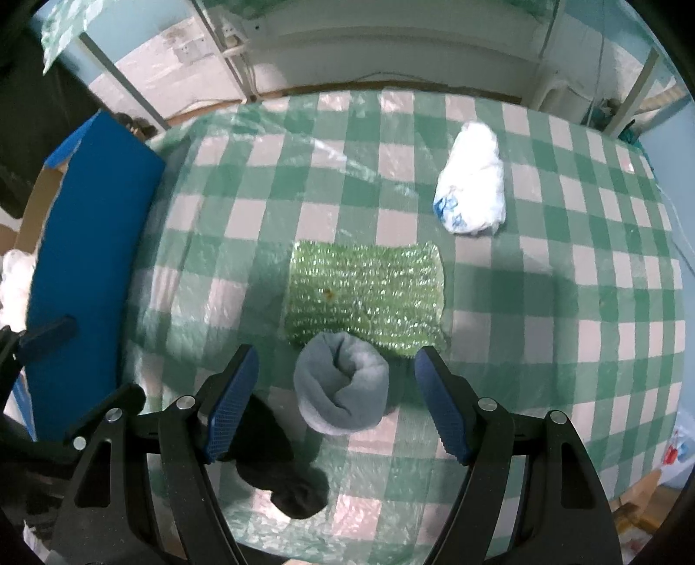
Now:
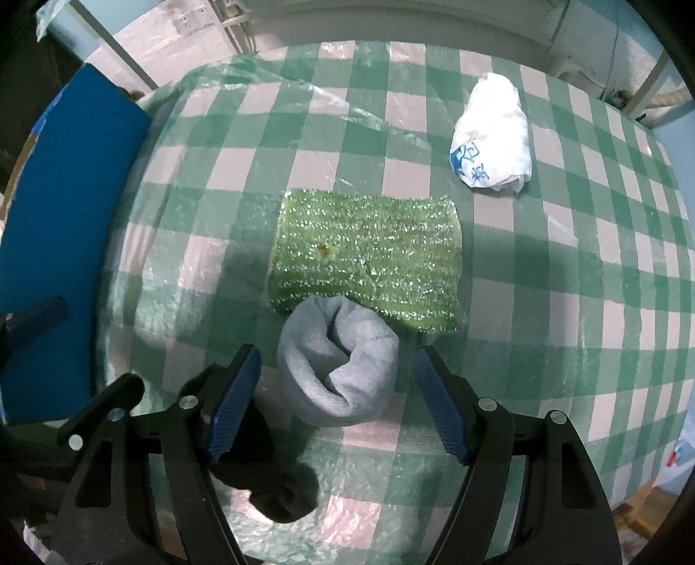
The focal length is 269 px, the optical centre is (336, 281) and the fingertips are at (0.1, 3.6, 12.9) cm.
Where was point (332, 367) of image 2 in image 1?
[337, 388]
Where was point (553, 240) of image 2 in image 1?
[528, 270]
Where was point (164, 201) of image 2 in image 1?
[187, 247]
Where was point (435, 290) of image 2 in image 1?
[420, 323]
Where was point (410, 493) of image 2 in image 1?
[406, 491]
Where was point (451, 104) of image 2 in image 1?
[437, 151]
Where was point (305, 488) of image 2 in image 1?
[317, 489]
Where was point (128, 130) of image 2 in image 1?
[144, 175]
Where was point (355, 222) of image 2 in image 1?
[354, 270]
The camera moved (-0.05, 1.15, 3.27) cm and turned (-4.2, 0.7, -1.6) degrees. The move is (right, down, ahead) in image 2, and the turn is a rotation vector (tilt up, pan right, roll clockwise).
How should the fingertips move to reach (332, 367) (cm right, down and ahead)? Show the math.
In image 1: (337, 388)
Lens distortion: small
With the camera's turn undone = (337, 388) rotated by (4.2, -0.7, 1.6) degrees = (331, 366)
Parallax in x = 331 - 332 = -1 px, too small to triangulate
Estimated depth ≈ 10.7 cm
Right of the camera = (x - centre x) × depth / focal length = (332 - 336) × 10.7 / 269 = -0.2 cm
Down from the camera = (y - centre y) × depth / focal length = (367 - 281) × 10.7 / 269 = 3.4 cm
Offset = (right, down, depth) - fingertips = (-0.2, 3.4, 10.7) - (0.1, 3.6, 12.9) = (-0.3, -0.2, -2.2) cm
Would the fingertips close on that exact spot? yes
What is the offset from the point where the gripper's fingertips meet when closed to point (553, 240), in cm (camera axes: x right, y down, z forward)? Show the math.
In image 1: (528, 270)
Lens distortion: too large to triangulate
Estimated depth ≈ 13.5 cm
Right of the camera ≈ 14.6 cm
Down from the camera ≈ -2.8 cm
Offset = (right, down, depth) - fingertips = (14.6, -2.8, 13.5) - (0.1, 3.6, 12.9) = (14.5, -6.4, 0.6) cm
Would the fingertips close on that exact spot? no
